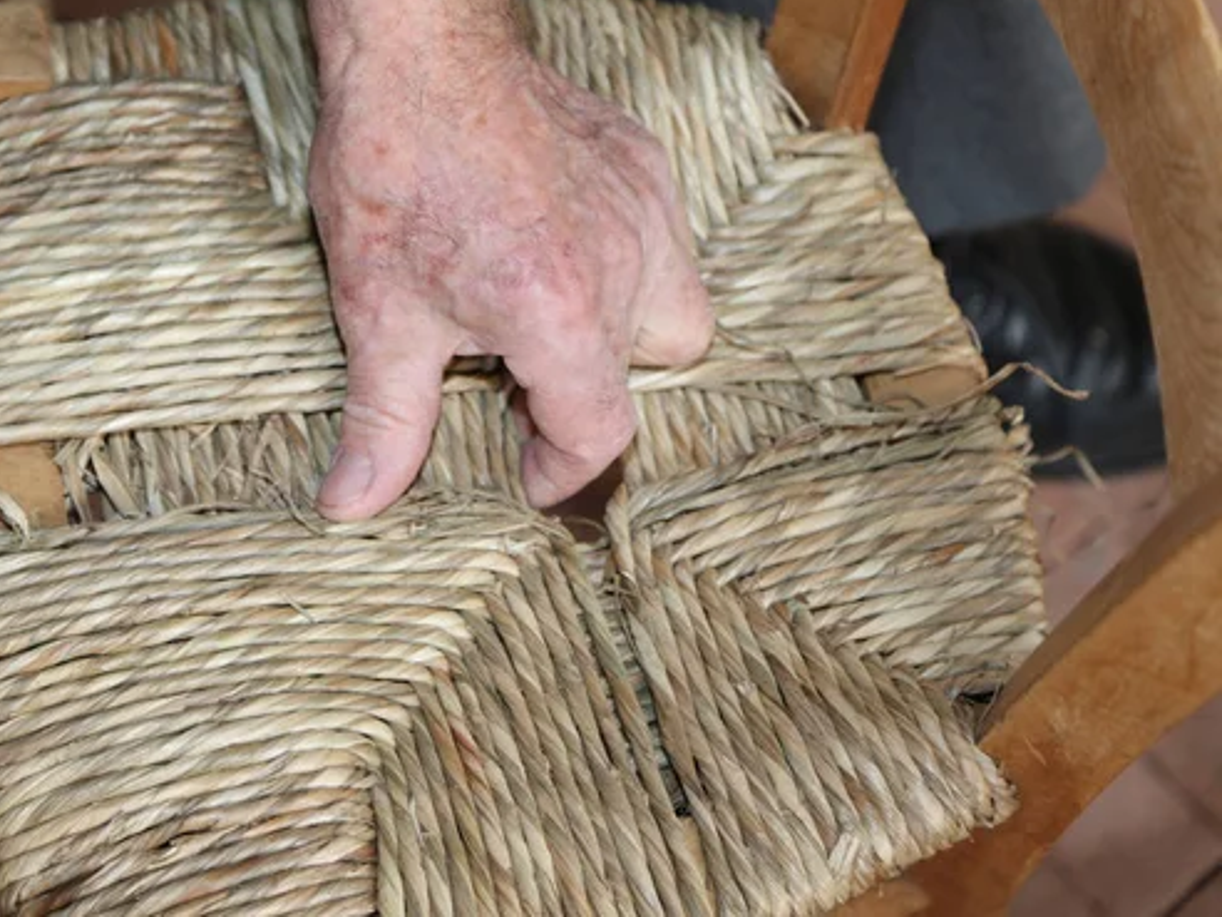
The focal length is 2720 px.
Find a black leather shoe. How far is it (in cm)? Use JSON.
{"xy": [1064, 339], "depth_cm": 117.5}
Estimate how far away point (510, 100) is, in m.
0.77
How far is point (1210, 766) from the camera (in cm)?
108.8
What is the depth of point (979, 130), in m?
1.06
